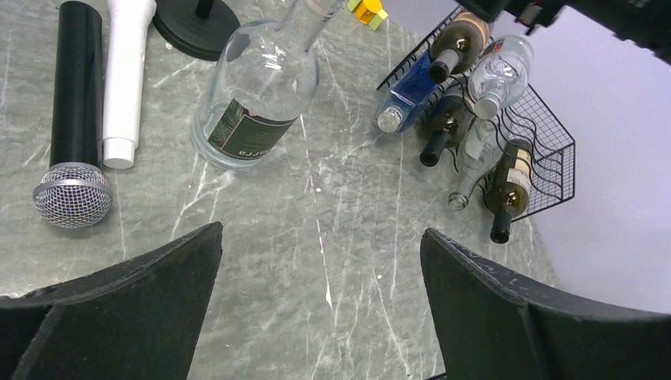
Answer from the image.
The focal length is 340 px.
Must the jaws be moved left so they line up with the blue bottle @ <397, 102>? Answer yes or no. No
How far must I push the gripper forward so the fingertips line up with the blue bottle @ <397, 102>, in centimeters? 37.9 centimeters
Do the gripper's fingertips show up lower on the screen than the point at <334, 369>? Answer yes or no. No
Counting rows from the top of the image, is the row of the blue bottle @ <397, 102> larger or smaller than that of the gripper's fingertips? Smaller
